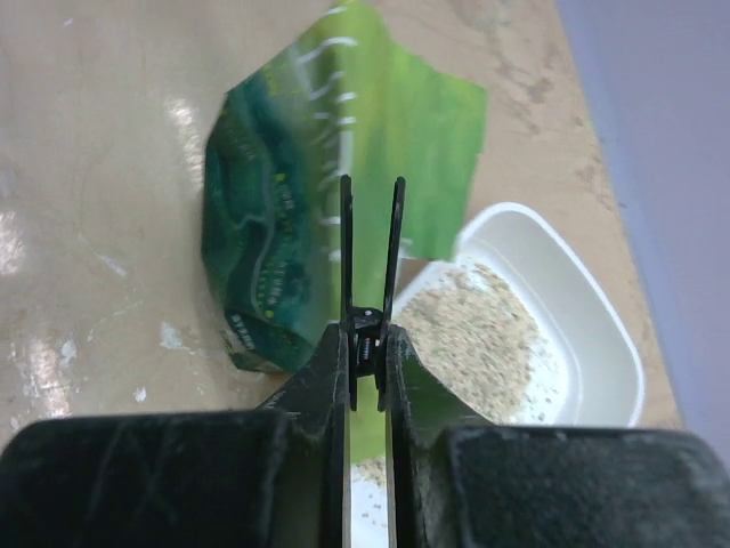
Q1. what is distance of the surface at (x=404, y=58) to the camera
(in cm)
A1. That's 25 cm.

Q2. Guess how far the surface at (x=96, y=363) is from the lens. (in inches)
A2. 13 in.

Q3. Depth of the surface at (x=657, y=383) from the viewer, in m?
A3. The depth is 0.59 m.

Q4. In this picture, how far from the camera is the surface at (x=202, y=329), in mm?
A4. Depth: 364 mm.

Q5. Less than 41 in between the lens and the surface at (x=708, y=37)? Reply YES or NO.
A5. YES

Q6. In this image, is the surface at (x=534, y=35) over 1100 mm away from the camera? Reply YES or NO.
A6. NO

